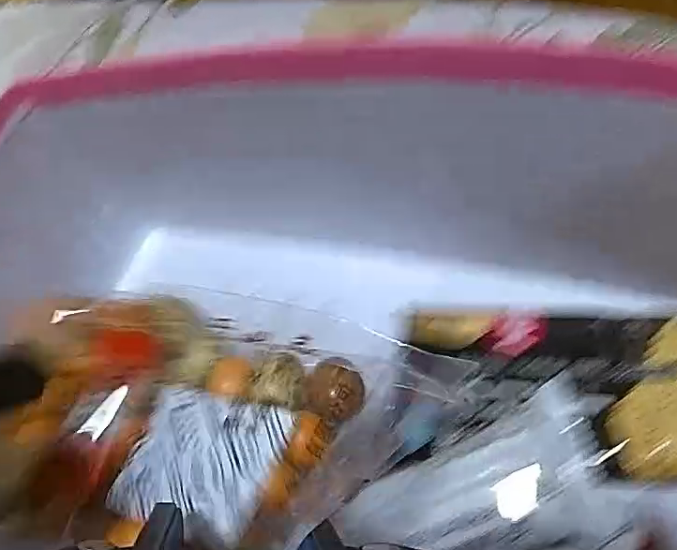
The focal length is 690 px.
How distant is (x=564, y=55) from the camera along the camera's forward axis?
6.49 inches

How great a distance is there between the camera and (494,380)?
221 millimetres

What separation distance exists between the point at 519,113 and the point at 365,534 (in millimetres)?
129

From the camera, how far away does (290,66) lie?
0.684ft

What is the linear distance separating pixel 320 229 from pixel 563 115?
12.7cm

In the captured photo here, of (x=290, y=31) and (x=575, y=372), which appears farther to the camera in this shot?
(x=290, y=31)

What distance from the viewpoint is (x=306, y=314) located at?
28.1 cm

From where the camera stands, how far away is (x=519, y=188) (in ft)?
0.70

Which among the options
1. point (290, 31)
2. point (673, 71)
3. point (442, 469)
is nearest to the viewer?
point (673, 71)

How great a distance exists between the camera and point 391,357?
251 millimetres

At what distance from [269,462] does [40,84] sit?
19.3 centimetres

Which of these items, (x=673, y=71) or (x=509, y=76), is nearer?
(x=673, y=71)

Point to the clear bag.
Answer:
[203,427]

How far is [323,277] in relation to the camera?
0.29 m

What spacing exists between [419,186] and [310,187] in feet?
0.15

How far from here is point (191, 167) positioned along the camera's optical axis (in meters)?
0.28

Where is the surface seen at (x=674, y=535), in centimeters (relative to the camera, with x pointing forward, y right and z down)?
(18.0, 10.2, 7.2)

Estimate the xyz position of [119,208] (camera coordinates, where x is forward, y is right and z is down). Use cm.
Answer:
(32.5, -10.4, -3.3)
